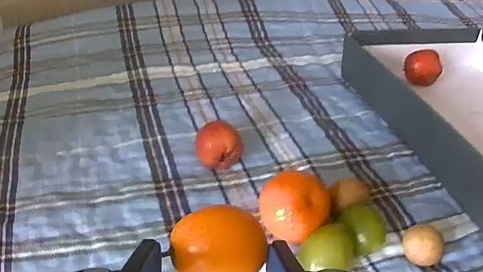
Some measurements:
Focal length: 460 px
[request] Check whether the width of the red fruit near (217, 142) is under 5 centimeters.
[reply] Yes
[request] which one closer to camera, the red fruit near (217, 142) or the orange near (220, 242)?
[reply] The orange, by the look of it.
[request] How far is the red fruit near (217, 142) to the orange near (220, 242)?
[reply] Best guess: 145 millimeters.
